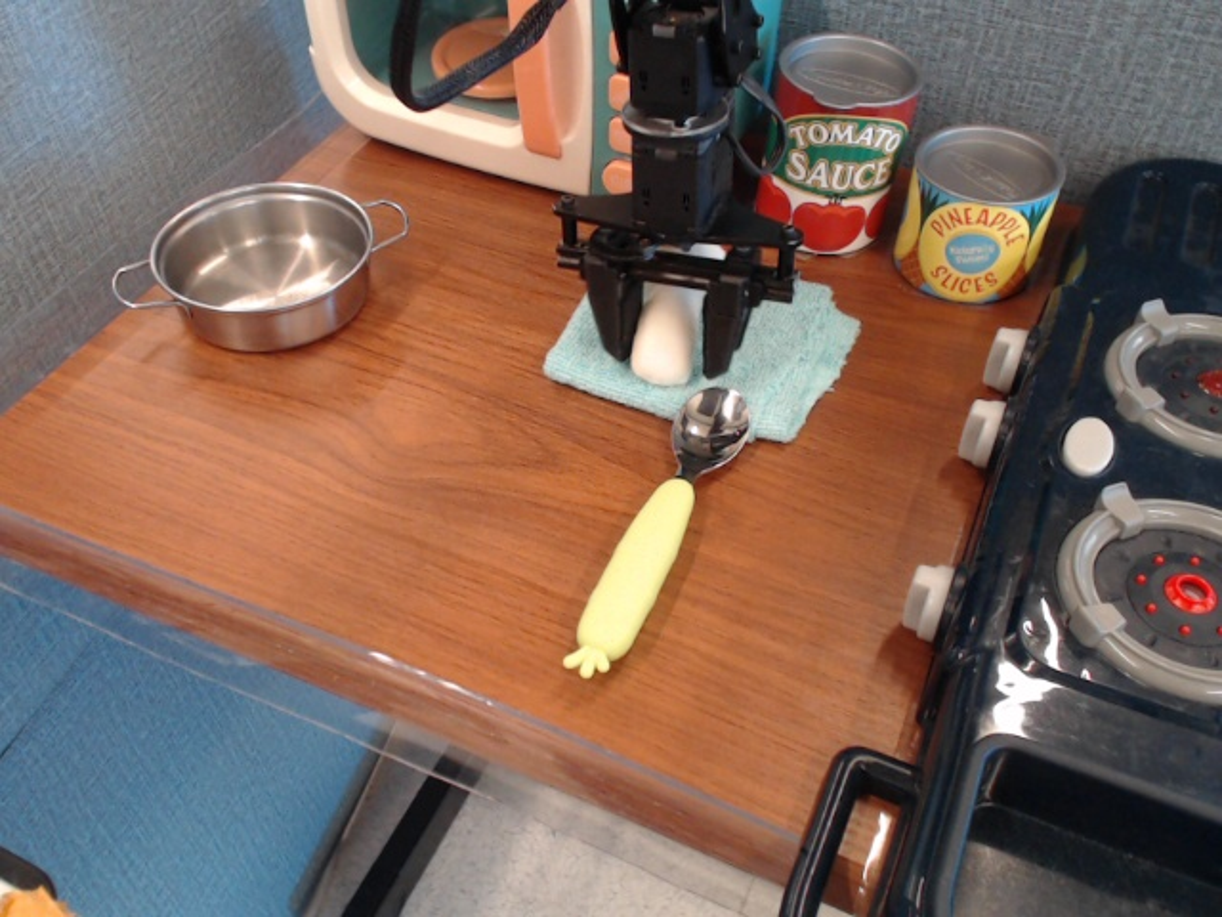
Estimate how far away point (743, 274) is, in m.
0.46
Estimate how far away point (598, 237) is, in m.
0.47
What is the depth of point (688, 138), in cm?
42.0
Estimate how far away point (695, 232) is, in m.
0.45
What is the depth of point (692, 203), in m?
0.44
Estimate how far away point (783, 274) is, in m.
0.46
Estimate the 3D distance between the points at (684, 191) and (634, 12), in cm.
6.7
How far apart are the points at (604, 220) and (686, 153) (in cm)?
4.9
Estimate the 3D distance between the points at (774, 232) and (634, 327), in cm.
8.5
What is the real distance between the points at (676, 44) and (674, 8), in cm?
2.2
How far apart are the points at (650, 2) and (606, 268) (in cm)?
10.2
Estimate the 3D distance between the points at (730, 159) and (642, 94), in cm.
6.2
